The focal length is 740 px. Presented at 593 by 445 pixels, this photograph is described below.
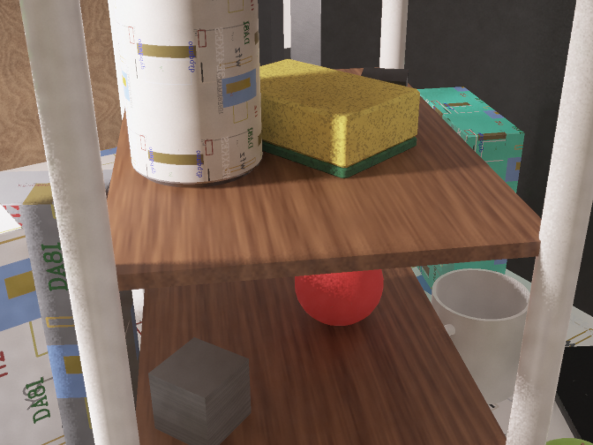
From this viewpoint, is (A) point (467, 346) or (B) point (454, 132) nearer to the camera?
(B) point (454, 132)

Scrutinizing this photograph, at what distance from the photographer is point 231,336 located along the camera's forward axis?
1.707 ft

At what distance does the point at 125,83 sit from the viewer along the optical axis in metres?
0.390

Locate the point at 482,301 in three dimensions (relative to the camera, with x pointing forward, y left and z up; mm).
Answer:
(725, -183, -78)

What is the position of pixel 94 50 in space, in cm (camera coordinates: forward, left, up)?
(118.5, 32.1, 27.3)

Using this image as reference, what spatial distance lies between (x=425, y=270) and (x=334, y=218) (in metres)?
0.522

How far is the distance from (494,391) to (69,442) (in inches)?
14.81

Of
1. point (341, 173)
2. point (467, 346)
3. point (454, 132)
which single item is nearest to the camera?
point (341, 173)

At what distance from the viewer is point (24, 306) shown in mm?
365

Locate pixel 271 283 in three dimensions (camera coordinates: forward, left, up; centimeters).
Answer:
(58.3, 2.0, -4.8)

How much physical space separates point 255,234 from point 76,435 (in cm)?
36.5

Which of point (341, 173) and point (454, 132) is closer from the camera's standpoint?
point (341, 173)

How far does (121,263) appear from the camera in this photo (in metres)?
0.328

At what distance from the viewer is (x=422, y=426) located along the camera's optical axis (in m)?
0.438

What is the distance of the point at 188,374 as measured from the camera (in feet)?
1.375

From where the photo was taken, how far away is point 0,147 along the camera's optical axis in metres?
1.161

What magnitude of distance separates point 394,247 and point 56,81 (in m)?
0.162

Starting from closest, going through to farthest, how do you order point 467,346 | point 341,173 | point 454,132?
point 341,173 < point 454,132 < point 467,346

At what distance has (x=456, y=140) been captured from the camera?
0.462m

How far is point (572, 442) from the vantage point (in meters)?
0.540

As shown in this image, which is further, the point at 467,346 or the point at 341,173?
the point at 467,346

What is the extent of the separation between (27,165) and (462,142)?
2.987ft

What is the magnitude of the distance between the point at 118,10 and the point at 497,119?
1.580 feet
